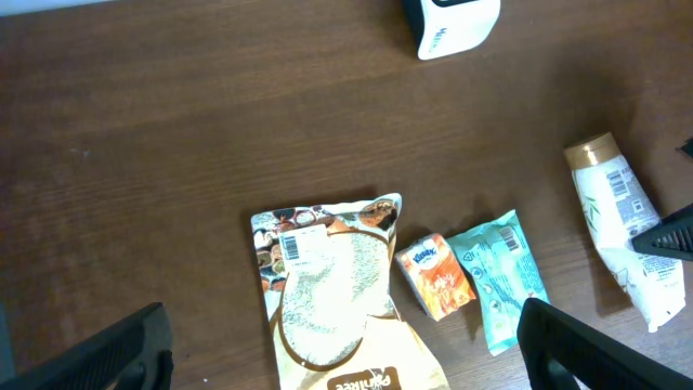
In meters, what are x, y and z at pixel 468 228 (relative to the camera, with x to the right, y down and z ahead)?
(0.135, 0.036, 0.390)

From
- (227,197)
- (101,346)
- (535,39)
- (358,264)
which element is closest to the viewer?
(101,346)

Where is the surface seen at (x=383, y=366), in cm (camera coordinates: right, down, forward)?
(3.5, 16.4, 33.7)

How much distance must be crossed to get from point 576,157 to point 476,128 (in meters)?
0.113

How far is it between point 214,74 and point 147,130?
0.095 m

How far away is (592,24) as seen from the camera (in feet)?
1.489

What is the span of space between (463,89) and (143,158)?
14.49 inches

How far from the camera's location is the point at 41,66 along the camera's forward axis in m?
0.373

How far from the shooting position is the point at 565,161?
0.416 metres

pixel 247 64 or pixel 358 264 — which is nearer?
pixel 358 264

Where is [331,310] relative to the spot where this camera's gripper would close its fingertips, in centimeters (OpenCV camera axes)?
(-1.4, 7.9, 25.0)

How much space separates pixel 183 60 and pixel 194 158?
0.378ft

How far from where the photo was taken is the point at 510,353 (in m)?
0.373

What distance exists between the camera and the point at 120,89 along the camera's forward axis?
378 mm

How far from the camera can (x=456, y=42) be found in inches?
15.84

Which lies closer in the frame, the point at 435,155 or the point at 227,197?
the point at 227,197

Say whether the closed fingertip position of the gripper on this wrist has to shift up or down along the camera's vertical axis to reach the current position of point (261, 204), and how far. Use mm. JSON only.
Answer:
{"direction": "up", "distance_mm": 25}

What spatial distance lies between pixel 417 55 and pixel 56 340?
0.480 m

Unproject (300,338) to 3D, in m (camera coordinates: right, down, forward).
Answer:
(-0.046, 0.140, 0.344)

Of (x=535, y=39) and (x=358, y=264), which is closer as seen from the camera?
(x=358, y=264)

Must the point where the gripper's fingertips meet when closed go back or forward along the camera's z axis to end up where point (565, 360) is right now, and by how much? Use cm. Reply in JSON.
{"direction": "back", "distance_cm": 1.9}

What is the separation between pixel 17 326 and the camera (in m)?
0.329

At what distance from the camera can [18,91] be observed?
367 millimetres

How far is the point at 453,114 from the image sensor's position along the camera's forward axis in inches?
16.20

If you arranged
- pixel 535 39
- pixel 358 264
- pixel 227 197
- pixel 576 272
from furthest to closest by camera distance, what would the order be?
pixel 535 39 > pixel 576 272 > pixel 227 197 > pixel 358 264

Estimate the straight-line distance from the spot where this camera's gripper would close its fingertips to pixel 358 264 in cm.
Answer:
25.4

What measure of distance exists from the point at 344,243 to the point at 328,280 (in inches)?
1.56
